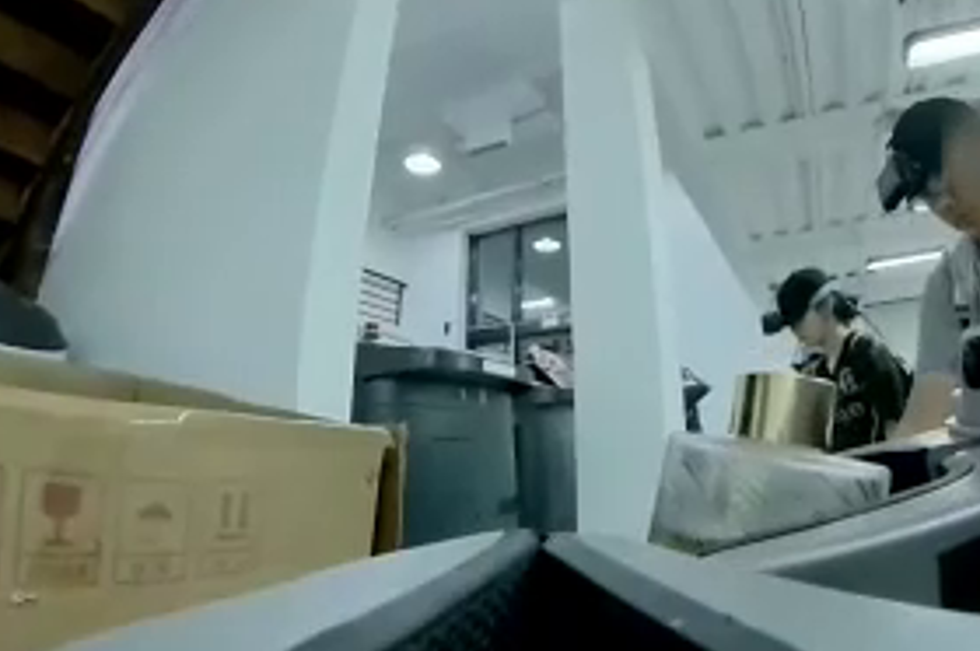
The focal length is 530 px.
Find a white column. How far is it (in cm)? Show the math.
Location: (617, 257)
Opposite edges: (573, 262), (664, 259)
Apparent size = sqrt((664 - 573)^2 + (262 - 259)^2) = 91 px
True size ≈ 24.9 cm
Distance from the camera = focal length * true size / apparent size = 530 * 24.9 / 91 = 145.0 cm
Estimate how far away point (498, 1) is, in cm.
419.8
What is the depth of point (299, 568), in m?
0.368
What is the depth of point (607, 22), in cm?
165.5
